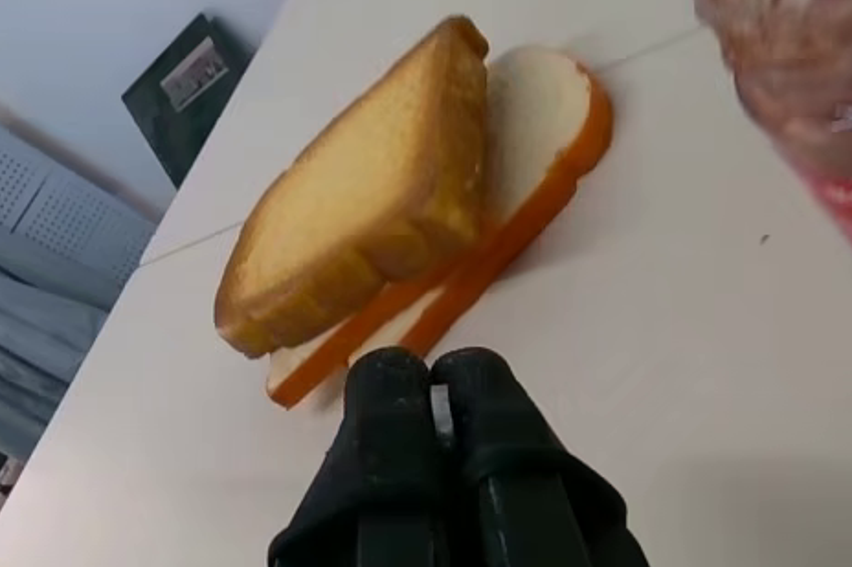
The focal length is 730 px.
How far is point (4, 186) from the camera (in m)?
1.393
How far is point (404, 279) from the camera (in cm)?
24.0
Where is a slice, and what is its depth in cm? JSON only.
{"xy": [381, 202], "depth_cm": 23.4}
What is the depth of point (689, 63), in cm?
22.7
